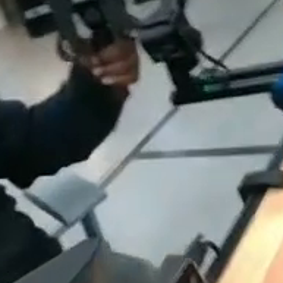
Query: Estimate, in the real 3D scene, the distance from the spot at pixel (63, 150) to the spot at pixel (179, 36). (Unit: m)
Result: 0.284 metres.
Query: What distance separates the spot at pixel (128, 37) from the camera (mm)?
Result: 593 millimetres.
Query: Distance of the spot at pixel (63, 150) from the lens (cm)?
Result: 72.5 centimetres.
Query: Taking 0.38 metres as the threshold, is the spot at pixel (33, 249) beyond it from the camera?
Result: Yes.
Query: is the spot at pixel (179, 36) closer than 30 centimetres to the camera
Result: No.
